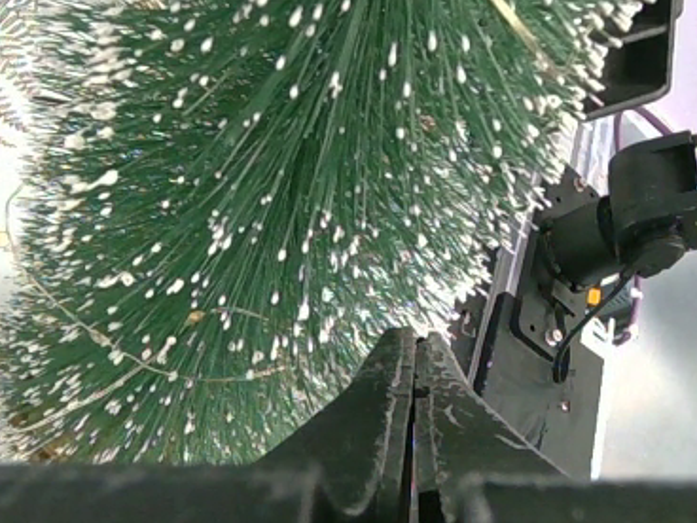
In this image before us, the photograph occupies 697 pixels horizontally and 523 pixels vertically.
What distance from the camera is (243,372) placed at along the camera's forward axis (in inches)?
6.45

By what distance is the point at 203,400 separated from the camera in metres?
0.174

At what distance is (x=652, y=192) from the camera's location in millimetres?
510

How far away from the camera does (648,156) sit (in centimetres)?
52.2

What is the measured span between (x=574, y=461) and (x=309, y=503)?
1.819 feet

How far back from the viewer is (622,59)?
248 mm

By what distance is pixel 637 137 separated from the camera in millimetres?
785

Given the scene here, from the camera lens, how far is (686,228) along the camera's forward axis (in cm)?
50.0

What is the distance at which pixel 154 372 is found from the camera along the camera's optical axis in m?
0.172

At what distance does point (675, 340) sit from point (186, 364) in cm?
63.8

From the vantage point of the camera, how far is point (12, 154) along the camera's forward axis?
0.390 m

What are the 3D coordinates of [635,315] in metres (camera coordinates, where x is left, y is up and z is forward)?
(-0.264, -0.050, 0.656)

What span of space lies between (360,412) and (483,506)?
2.50 inches

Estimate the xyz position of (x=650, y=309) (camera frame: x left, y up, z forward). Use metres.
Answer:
(-0.291, -0.047, 0.687)

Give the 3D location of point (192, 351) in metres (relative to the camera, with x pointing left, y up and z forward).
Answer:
(0.033, -0.019, 0.163)

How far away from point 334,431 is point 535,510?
0.204 feet

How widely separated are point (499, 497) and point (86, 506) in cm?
1.8
